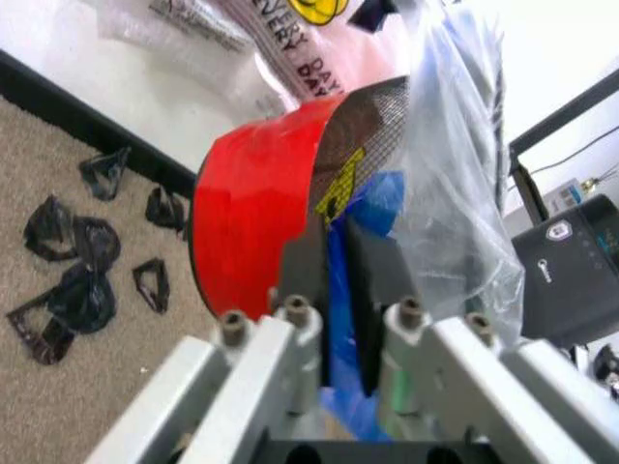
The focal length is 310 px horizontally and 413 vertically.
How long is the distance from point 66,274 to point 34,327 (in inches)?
2.26

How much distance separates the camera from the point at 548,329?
2.024 feet

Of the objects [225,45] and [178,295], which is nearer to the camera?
[225,45]

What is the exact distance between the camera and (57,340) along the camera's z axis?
1.162 ft

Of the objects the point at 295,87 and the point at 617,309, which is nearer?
the point at 295,87

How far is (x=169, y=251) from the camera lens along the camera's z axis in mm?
517

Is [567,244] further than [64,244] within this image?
Yes

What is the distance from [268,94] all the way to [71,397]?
357 millimetres

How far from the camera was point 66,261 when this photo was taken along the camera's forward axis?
0.388 metres

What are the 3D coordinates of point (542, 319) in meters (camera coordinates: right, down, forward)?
(0.483, 0.132, 0.636)

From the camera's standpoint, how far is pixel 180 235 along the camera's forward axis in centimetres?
54.5

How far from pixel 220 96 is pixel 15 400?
0.342 m

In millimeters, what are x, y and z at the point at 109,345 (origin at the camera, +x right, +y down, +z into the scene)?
(-252, 107, 397)

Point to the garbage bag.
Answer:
(455, 183)

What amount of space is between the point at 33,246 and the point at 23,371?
109 mm

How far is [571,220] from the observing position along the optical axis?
0.642 meters

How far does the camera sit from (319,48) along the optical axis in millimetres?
389

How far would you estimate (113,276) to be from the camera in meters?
0.429
